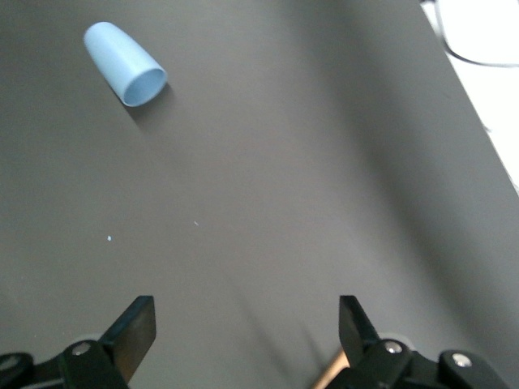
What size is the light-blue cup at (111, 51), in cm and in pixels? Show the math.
Real size ≈ 14.0 cm
Edges: (89, 27), (153, 96)
Apparent size = √((153 - 89)² + (96 - 27)²) = 94 px
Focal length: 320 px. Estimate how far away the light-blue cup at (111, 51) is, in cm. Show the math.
Depth = focal length · real size / apparent size = 320 · 14.0 / 94 = 47.7 cm
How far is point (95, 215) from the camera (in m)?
0.534
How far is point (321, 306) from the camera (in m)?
0.559
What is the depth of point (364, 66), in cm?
51.5
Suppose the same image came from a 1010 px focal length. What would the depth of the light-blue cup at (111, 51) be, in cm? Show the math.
Depth = focal length · real size / apparent size = 1010 · 14.0 / 94 = 150.4 cm
